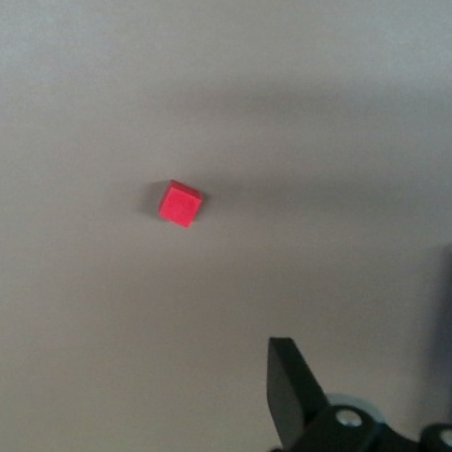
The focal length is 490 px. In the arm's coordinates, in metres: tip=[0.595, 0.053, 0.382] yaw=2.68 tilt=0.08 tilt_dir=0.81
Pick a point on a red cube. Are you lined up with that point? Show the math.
Red cube: at (179, 204)
Spot straight below the gripper: (156, 184)
Gap right in the image: about 0.025 m
Gap up in the image: about -0.018 m
Image right, in the arm's axes = (cos(yaw), sin(yaw)) = (cos(2.68), sin(2.68)) = (-0.895, 0.445)
Image up, in the arm's axes = (-sin(yaw), cos(yaw)) = (-0.445, -0.895)
Move = gap right * image right + gap up * image up = 0.025 * (-0.895, 0.445) + (-0.018) * (-0.445, -0.895) = (-0.014, 0.027) m
Goal = tip + move = (0.595, 0.053) + (-0.014, 0.027) = (0.581, 0.080) m
Distance to move = sqrt((-0.014)^2 + 0.027^2) = 0.030 m
Lined up (within 0.02 m)? 0.030 >= 0.02, so no
